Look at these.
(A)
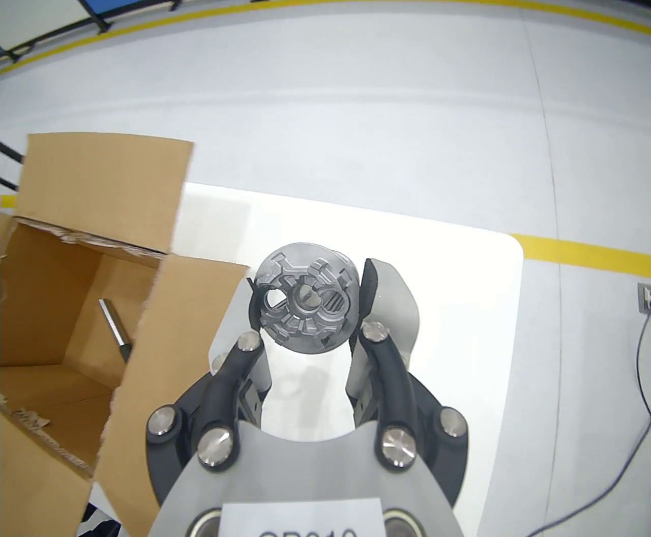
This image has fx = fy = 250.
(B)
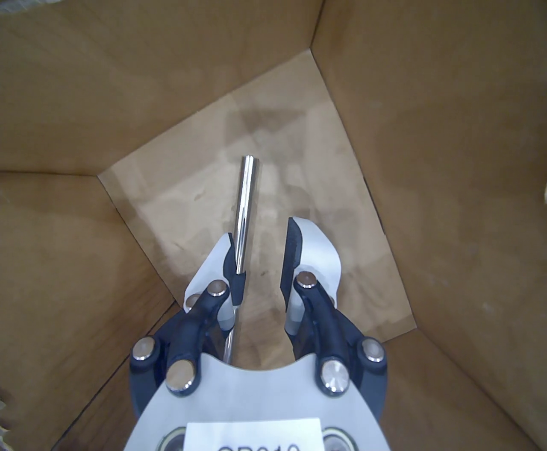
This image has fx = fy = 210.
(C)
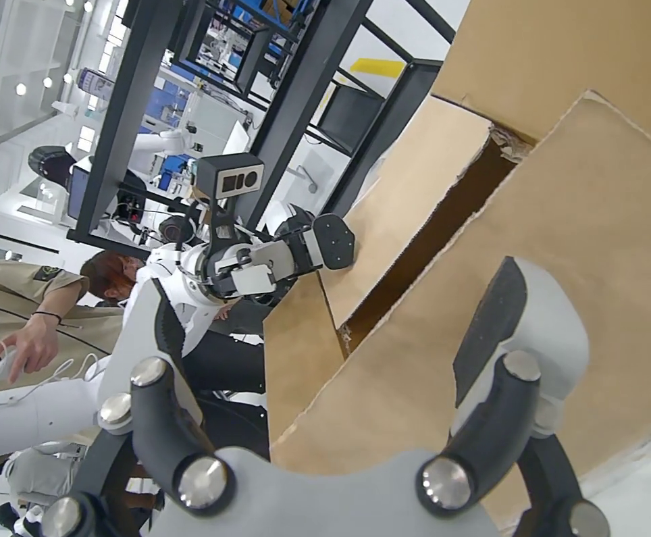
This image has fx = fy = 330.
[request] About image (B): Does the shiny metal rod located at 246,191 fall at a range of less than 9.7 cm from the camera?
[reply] No
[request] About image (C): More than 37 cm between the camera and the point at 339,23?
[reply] Yes
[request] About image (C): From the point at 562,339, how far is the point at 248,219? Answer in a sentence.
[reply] It comes to 75.4 cm.
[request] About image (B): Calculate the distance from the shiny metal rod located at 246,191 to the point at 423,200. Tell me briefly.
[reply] Estimated: 12.7 cm.
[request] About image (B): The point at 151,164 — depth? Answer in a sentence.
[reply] The point at 151,164 sits about 19.1 cm away.
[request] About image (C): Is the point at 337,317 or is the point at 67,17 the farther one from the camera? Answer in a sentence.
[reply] The point at 67,17 is further.
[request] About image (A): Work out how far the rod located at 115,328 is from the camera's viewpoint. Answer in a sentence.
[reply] It's roughly 40.7 cm from the lens.
